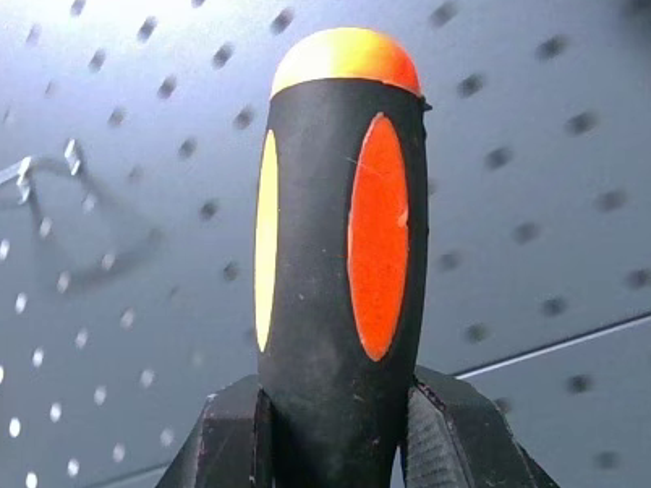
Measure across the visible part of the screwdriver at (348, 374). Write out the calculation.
True size ~ 2.1 cm
Edge pixels: (259, 371), (411, 377)
Size in pixels = sqrt((411 - 259)**2 + (377 - 371)**2) = 152 px
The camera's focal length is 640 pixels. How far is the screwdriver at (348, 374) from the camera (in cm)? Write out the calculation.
Distance from the camera = focal length * true size / size in pixels = 640 * 2.1 / 152 = 8.8 cm
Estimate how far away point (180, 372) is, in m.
0.25
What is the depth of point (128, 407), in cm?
25.8
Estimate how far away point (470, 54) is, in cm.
20.1
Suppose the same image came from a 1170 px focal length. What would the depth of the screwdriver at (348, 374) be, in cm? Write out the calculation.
Distance from the camera = focal length * true size / size in pixels = 1170 * 2.1 / 152 = 16.2 cm
